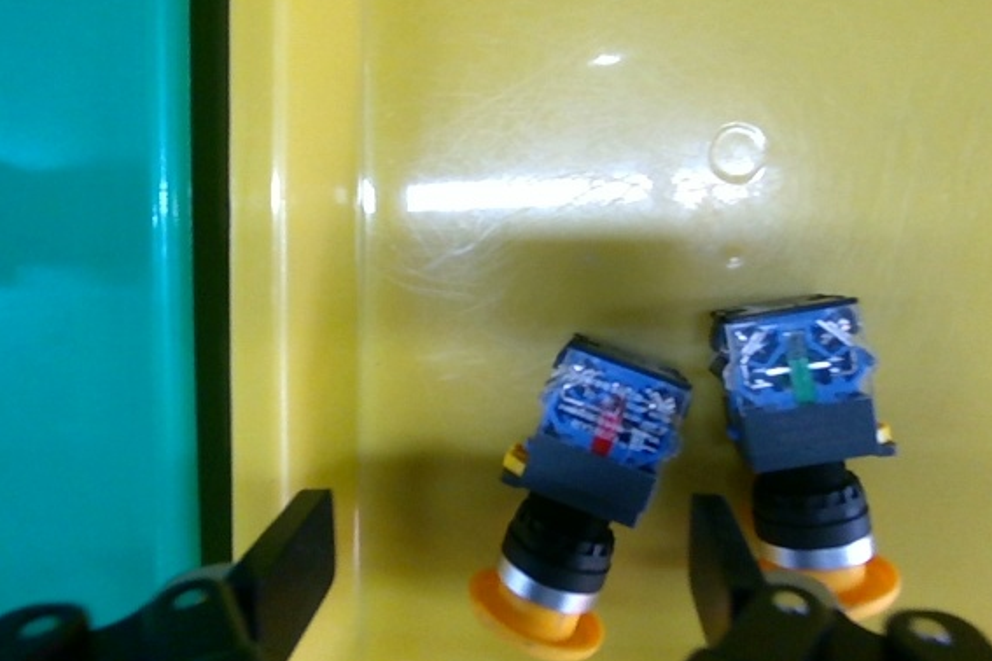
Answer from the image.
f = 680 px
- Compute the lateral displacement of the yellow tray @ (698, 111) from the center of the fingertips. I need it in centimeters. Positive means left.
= -4.9
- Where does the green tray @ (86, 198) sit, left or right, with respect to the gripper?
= left
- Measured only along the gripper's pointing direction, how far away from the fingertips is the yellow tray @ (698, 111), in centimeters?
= 3.7
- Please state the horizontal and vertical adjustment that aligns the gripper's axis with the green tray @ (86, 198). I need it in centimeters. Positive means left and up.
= 13.1, 7.6
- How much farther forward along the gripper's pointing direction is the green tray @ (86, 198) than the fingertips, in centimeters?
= 4.7
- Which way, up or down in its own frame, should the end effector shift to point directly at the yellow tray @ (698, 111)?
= up
